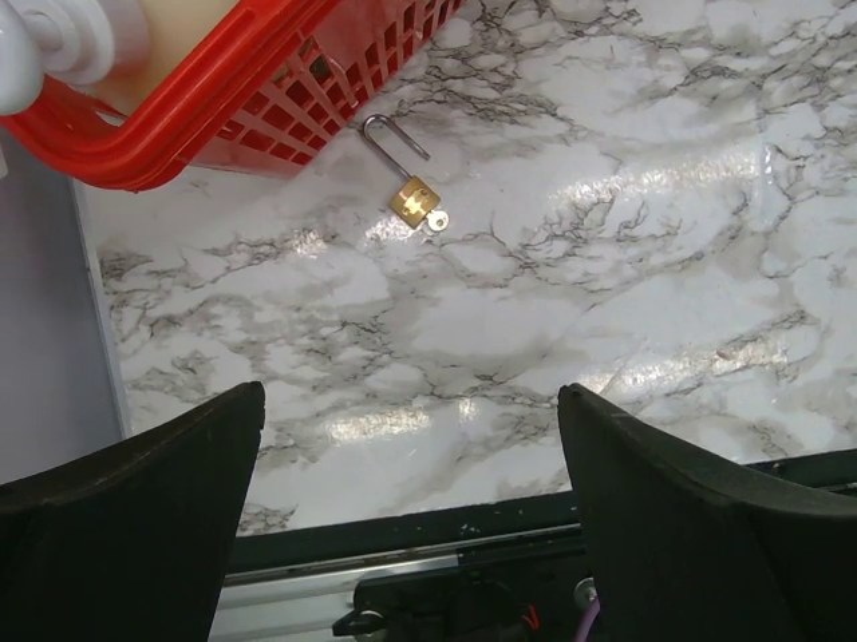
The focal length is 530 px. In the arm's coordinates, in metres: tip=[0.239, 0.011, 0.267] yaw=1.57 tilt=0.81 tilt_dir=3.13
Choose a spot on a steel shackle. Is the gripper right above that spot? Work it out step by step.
Steel shackle: pixel (390, 141)
Where the gripper would land: (422, 331)
Error right in the image ≈ -0.022 m
Error up in the image ≈ 0.143 m
Image right, in the arm's axes = (cos(yaw), sin(yaw)) = (cos(1.57), sin(1.57)) = (0.001, 1.000)
Image up, in the arm's axes = (-sin(yaw), cos(yaw)) = (-1.000, 0.001)
Move = error right · image right + error up · image up = -0.022 · (0.001, 1.000) + 0.143 · (-1.000, 0.001) = (-0.143, -0.022) m
Target = tip + move = (0.239, 0.011) + (-0.143, -0.022) = (0.096, -0.011) m
Distance to move = √((-0.143)² + (-0.022)²) = 0.145 m
Lined up (within 0.02 m)? 0.145 ≥ 0.02, so no
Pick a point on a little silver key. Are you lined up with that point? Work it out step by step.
Little silver key: pixel (438, 222)
Where the gripper would land: (422, 331)
Error right in the image ≈ 0.013 m
Error up in the image ≈ 0.082 m
Image right, in the arm's axes = (cos(yaw), sin(yaw)) = (cos(1.57), sin(1.57)) = (0.001, 1.000)
Image up, in the arm's axes = (-sin(yaw), cos(yaw)) = (-1.000, 0.001)
Move = error right · image right + error up · image up = 0.013 · (0.001, 1.000) + 0.082 · (-1.000, 0.001) = (-0.082, 0.013) m
Target = tip + move = (0.239, 0.011) + (-0.082, 0.013) = (0.157, 0.024) m
Distance to move = √((-0.082)² + 0.013²) = 0.083 m
Lined up (within 0.02 m)? 0.083 ≥ 0.02, so no
